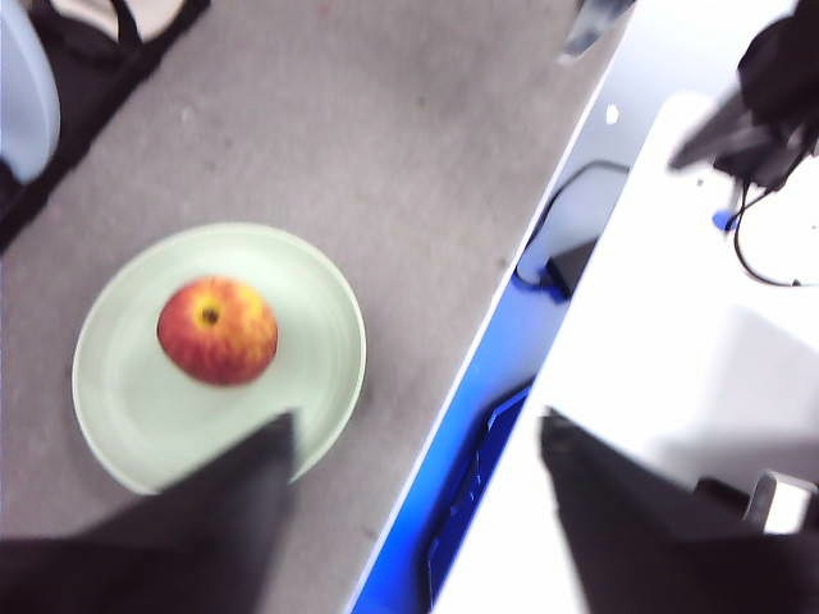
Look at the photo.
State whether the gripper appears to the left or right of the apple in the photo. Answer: right
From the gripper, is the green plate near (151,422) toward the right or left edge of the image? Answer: left
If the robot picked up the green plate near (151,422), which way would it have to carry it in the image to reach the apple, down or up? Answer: up
